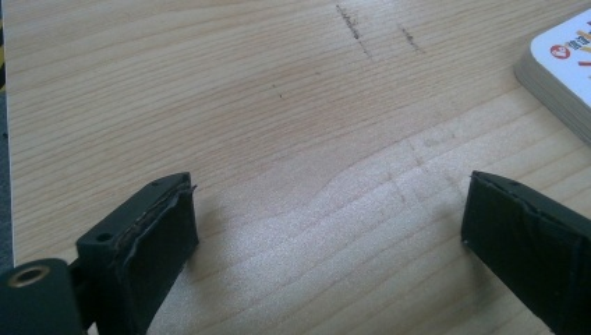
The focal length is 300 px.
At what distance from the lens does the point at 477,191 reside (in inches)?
3.15

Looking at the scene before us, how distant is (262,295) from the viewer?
0.307 feet

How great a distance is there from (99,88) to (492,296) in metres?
0.164

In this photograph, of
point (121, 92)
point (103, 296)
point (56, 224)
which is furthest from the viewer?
point (121, 92)

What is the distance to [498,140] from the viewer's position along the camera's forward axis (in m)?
0.112

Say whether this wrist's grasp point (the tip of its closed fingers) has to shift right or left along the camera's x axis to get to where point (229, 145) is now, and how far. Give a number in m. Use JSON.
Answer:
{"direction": "left", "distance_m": 0.035}

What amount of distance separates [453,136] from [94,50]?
0.516 ft

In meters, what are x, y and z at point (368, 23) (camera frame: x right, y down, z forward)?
(0.034, -0.065, 0.136)

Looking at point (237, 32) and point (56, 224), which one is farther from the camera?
point (237, 32)

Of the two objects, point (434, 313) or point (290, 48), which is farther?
point (290, 48)

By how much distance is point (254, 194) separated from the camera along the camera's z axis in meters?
0.106

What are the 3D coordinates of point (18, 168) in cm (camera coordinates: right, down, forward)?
(-10.5, 0.1, 11.4)

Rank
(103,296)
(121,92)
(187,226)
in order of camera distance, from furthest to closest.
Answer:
(121,92), (187,226), (103,296)

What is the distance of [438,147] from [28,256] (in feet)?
0.487

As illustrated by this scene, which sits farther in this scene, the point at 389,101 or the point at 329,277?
the point at 389,101

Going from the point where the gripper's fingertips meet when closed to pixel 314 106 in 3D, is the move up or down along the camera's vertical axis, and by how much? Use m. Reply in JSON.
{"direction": "up", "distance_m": 0.030}

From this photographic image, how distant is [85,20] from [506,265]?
0.191m

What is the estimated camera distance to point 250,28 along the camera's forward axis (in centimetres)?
13.7

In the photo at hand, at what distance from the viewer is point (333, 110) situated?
0.389ft

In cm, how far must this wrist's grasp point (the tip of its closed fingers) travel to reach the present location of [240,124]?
4.0

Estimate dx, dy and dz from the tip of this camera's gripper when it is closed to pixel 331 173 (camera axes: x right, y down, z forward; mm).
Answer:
(2, -4, -4)

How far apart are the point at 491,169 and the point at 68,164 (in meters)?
0.156

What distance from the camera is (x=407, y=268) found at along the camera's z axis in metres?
0.095

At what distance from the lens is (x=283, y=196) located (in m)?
0.106

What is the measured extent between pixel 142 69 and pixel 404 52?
0.113 m

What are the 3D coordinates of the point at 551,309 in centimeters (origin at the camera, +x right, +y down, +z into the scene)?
(5.3, 2.9, 6.2)

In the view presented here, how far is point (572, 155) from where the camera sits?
108 mm
